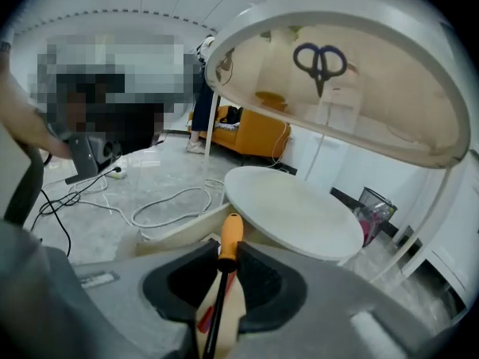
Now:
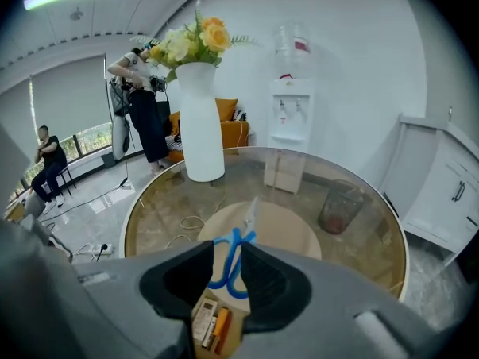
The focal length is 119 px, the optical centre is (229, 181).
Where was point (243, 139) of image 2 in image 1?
[283, 139]
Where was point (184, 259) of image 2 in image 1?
on the gripper
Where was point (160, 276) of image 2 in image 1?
on the gripper
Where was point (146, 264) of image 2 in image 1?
on the gripper
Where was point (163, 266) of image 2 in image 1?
on the gripper
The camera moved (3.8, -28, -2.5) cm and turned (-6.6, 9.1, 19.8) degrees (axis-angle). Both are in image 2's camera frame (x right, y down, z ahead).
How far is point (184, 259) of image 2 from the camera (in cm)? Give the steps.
Match in image 1: it moves with the camera, so can't triangulate
Depth by eye ≈ 6.5 cm
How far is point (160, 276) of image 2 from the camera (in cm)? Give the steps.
Match in image 1: it moves with the camera, so can't triangulate
Depth by eye ≈ 4.5 cm
